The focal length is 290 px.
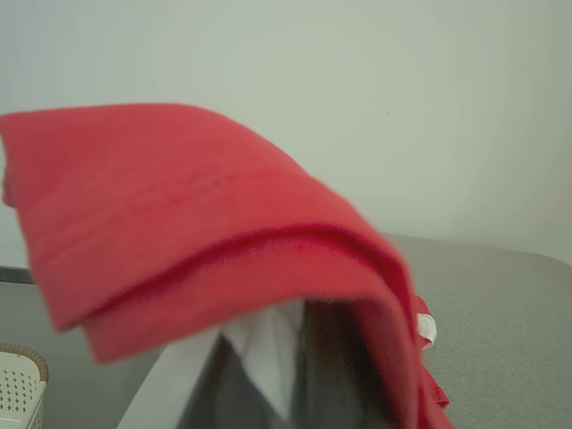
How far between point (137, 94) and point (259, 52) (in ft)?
0.757

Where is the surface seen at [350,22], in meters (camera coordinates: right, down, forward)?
(0.114, -0.336, 0.514)

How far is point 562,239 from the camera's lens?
0.926m

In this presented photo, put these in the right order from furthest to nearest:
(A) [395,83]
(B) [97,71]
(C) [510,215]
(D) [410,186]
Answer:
(C) [510,215], (D) [410,186], (A) [395,83], (B) [97,71]

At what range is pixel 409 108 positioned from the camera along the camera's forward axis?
0.615 metres

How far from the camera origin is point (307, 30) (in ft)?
1.675

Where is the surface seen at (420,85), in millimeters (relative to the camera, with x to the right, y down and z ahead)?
(268, -257, 594)

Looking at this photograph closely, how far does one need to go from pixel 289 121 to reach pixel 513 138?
0.532 meters

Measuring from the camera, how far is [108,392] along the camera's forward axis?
20.05 inches

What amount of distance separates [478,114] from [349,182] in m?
0.309

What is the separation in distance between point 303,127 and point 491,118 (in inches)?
16.60

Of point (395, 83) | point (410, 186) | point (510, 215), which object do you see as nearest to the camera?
point (395, 83)

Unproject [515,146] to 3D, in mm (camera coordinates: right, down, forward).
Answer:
(544, -161, 709)

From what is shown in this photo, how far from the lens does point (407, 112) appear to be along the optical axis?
621 mm

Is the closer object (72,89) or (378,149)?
(72,89)

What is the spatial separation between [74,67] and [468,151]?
81.5cm

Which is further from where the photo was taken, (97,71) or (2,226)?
(2,226)

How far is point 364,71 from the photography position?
22.18 inches

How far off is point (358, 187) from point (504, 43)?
39.3 centimetres

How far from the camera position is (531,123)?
681 mm

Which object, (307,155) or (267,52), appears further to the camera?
(307,155)

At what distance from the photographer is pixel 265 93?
1.822ft

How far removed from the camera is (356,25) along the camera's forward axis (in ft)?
1.702
